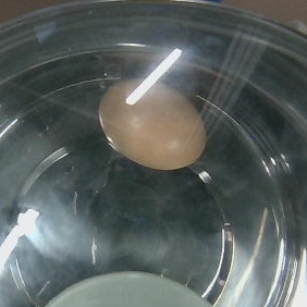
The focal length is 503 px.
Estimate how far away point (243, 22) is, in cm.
17.7
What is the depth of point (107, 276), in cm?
16.2
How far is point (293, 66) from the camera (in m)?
0.18
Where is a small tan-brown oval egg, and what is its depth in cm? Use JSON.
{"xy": [153, 122], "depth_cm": 21.6}
